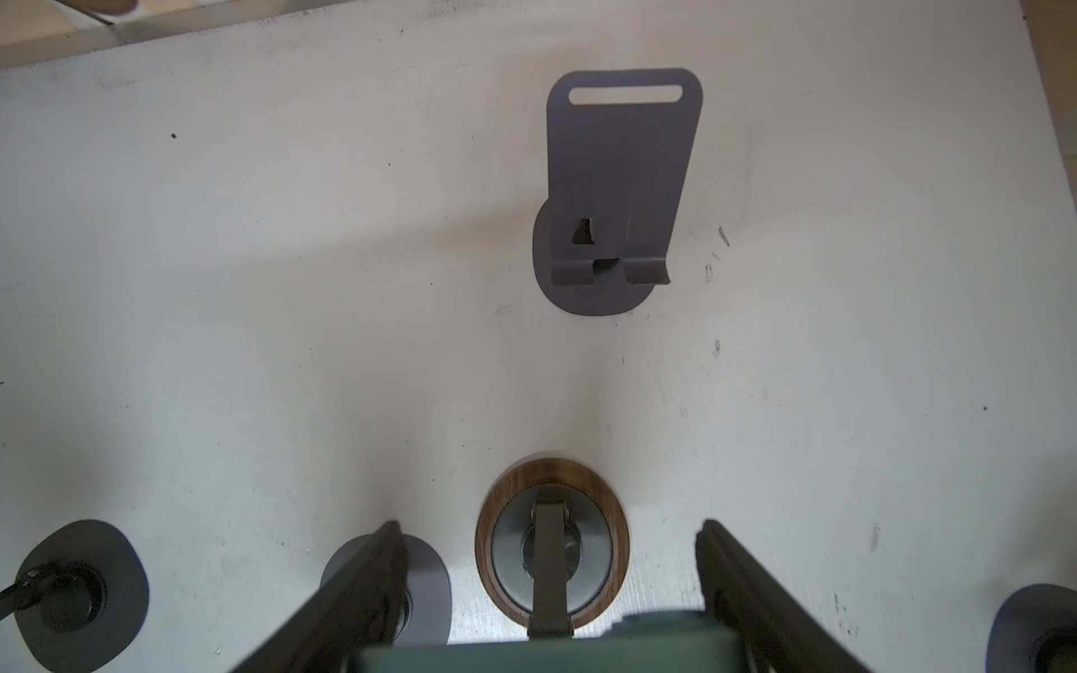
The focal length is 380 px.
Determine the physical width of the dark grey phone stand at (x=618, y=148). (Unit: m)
0.057 m
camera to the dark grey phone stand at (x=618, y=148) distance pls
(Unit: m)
0.148 m
